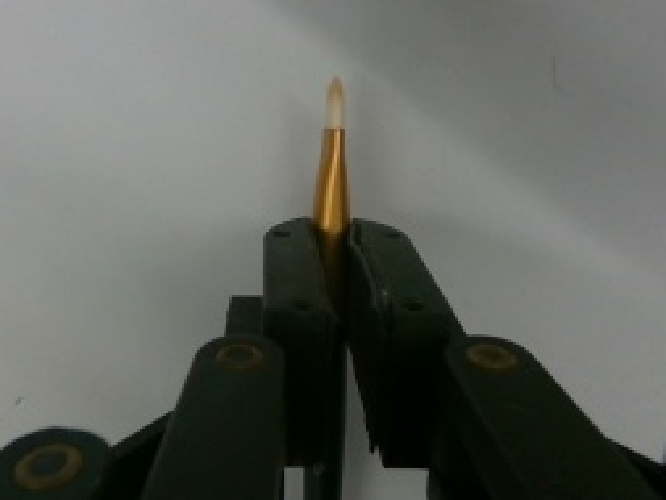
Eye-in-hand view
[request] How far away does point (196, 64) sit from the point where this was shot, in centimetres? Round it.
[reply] 11 cm
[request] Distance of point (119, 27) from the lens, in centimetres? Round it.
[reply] 10 cm
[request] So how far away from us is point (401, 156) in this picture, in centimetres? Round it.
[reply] 11 cm
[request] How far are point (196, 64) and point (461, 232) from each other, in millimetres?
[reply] 60 mm
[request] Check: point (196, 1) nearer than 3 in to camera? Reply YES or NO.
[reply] NO
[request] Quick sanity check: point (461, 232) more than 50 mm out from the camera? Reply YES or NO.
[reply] YES
